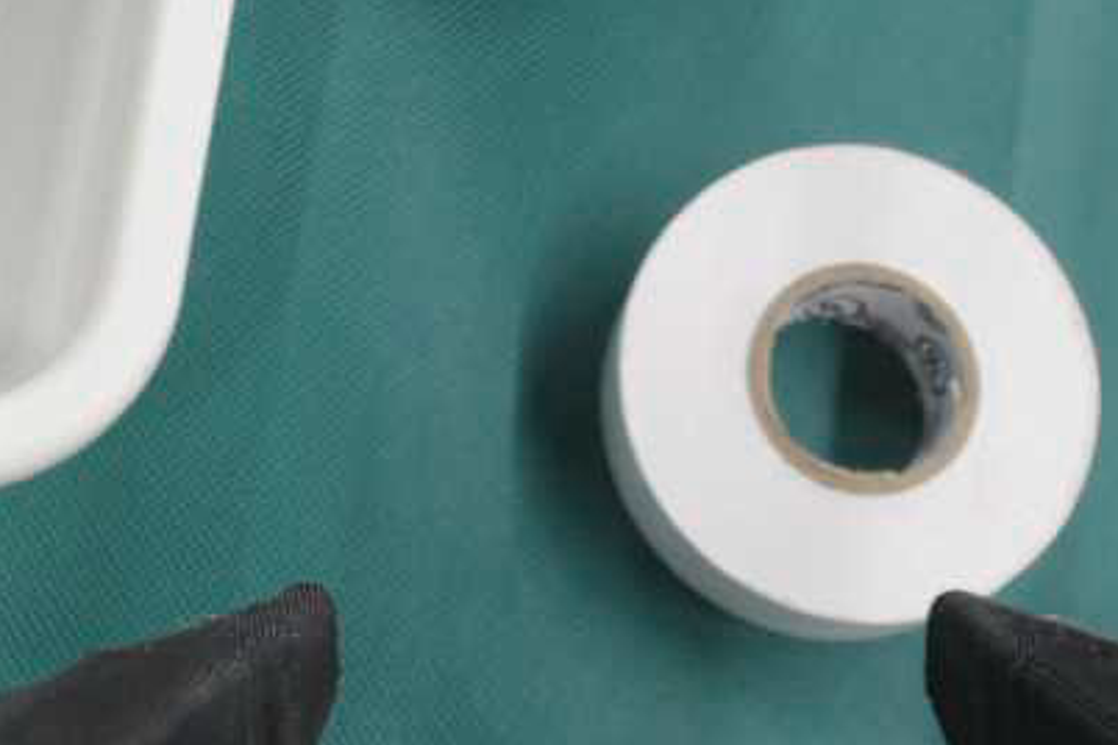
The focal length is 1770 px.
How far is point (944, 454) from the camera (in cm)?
26.8
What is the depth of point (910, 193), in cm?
27.5
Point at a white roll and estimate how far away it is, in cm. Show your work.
Position in the image: (696, 460)
Opposite edges: (619, 486), (1071, 291)
Size in the image = √((1071 - 619)² + (486 - 291)²) = 492 px
Actual size ≈ 7.7 cm
Distance from the camera = focal length × actual size / size in the image = 1770 × 7.7 / 492 = 27.7 cm
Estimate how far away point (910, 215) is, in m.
0.274
